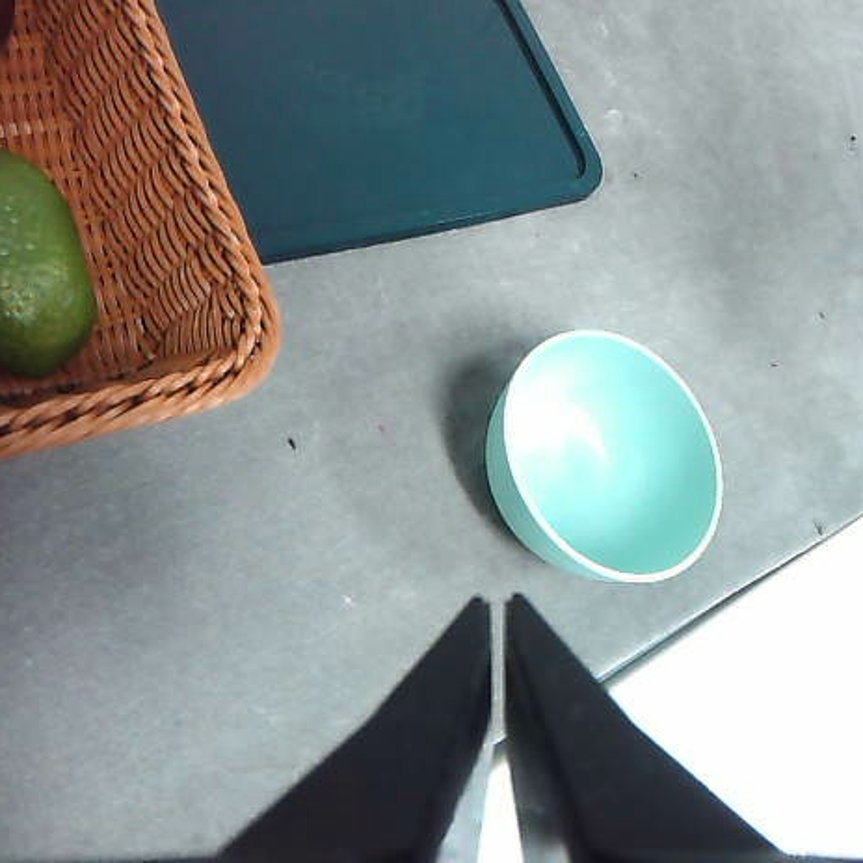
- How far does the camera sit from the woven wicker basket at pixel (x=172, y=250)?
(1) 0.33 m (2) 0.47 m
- 1
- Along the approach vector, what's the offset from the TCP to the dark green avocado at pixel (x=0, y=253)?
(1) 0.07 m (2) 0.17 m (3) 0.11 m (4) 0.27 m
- 2
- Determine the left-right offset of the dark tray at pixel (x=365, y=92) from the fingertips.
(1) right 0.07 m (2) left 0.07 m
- 2
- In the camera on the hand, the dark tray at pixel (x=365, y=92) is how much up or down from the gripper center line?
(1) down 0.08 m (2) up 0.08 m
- 2
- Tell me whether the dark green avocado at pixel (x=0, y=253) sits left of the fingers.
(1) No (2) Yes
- 2
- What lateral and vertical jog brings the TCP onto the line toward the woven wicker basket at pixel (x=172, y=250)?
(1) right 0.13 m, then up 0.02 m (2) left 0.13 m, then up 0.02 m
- 2
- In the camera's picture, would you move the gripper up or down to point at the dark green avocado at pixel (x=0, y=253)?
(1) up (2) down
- 1
